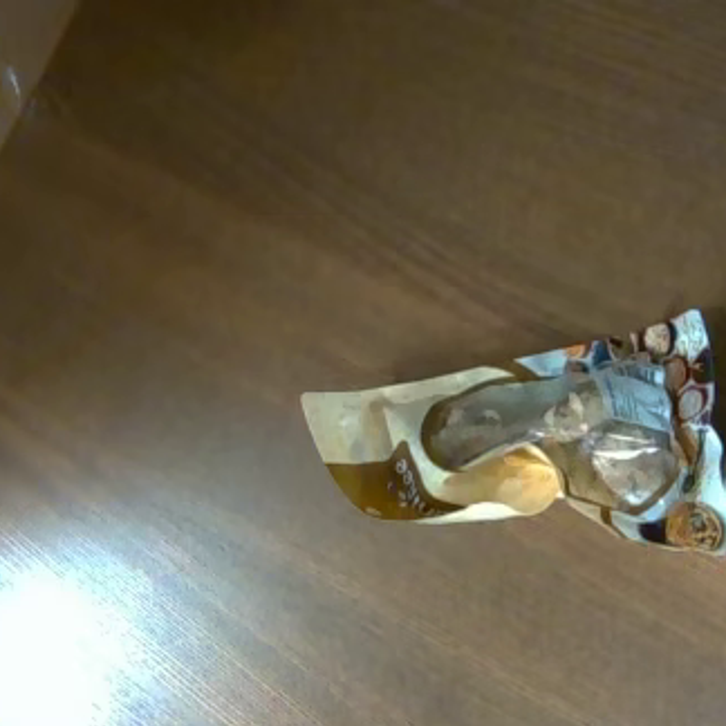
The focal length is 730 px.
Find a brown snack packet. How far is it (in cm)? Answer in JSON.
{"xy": [572, 424], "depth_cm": 36.3}
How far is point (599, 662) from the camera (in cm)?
38.8
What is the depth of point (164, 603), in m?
0.456
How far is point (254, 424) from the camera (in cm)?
45.8
